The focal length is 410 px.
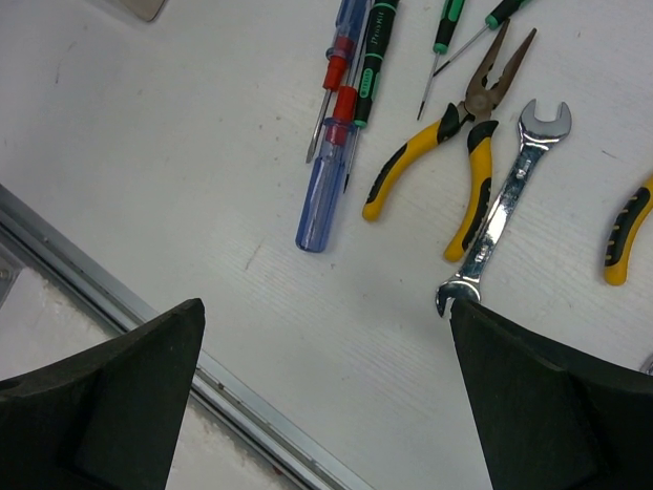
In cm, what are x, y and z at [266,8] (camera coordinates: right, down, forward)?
(-4.8, -18.9, 32.9)

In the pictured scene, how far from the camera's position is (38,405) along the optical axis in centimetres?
6.7

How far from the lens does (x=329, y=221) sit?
297mm

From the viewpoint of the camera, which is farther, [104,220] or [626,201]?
[104,220]

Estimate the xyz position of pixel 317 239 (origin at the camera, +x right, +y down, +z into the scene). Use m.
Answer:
(-0.006, -0.004, 0.293)

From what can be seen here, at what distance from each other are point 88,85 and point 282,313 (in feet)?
0.910

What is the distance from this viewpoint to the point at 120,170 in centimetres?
36.0

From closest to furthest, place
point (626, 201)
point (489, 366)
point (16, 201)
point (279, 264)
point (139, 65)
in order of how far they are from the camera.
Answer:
point (489, 366) < point (626, 201) < point (279, 264) < point (139, 65) < point (16, 201)

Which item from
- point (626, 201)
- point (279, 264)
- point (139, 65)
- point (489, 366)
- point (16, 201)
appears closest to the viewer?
point (489, 366)

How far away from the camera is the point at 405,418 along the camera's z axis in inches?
11.06

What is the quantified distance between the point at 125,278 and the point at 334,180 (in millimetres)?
201

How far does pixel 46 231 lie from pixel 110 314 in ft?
0.346

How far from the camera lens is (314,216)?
0.291 m

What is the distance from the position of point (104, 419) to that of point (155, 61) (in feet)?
1.144

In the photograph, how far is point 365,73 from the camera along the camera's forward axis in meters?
0.292

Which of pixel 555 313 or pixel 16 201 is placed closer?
pixel 555 313

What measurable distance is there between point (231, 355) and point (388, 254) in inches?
5.70

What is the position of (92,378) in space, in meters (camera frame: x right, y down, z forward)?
(-0.047, 0.027, 0.082)

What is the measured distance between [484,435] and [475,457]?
180mm

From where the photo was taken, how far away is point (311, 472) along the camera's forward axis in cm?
30.0

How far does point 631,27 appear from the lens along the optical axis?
256 mm

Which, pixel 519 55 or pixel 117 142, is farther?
pixel 117 142

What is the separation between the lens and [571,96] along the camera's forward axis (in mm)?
264
